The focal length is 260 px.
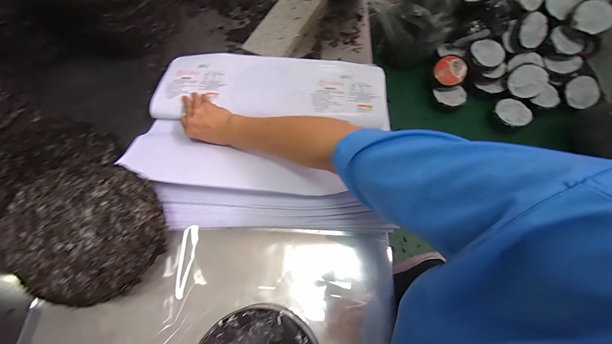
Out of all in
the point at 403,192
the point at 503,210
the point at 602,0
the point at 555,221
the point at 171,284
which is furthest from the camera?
the point at 602,0

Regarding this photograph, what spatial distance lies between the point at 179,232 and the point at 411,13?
4.351 ft

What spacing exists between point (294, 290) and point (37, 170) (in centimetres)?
49.2

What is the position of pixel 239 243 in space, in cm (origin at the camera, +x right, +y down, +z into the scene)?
(-11.8, 12.6, 45.8)

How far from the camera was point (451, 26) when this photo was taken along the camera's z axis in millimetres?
1234

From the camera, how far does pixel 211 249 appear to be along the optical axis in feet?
1.495

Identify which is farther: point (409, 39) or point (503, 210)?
point (409, 39)

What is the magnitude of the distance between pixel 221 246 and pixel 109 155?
0.868ft

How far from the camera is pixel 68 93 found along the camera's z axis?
2.301 feet

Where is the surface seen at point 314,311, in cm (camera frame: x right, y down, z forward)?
(1.3, 22.0, 41.3)

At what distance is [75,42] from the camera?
0.630 metres

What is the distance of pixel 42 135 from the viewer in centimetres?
48.2

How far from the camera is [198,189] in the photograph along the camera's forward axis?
0.481 m

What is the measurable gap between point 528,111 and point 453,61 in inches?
16.55

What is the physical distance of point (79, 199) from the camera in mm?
399

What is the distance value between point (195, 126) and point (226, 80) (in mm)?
144

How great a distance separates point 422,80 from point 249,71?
108.8 centimetres

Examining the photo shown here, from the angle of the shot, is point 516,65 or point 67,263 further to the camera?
point 516,65

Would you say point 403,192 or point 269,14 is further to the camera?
point 269,14

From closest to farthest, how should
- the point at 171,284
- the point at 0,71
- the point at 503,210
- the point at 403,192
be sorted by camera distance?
the point at 503,210
the point at 403,192
the point at 171,284
the point at 0,71

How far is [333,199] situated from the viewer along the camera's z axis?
445mm

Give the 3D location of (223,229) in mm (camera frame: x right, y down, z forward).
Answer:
(-148, 102, 466)

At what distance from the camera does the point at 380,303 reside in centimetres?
41.8
